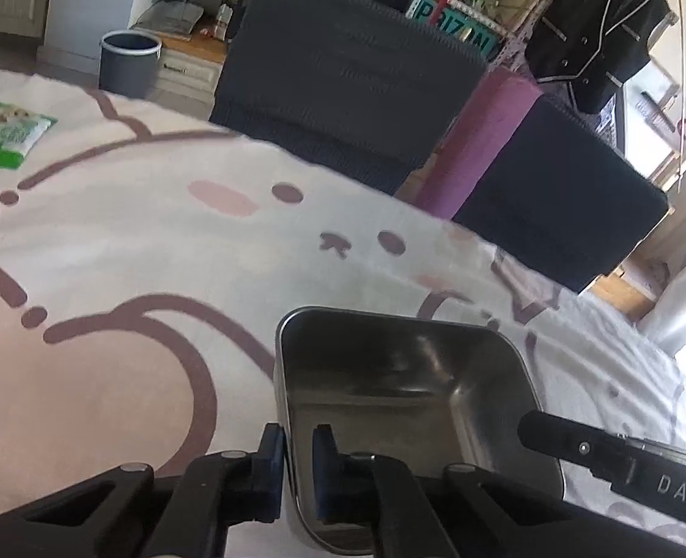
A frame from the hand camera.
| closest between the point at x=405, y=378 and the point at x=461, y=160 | The point at x=405, y=378. |
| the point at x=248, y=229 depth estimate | 30.0 centimeters. |
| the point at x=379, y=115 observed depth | 73.2 centimeters. |
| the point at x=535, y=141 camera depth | 80.4 centimeters. |
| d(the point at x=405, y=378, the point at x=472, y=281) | 17.0 centimeters. |
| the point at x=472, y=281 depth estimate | 37.3 centimeters. |
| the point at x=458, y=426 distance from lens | 22.6 centimeters. |
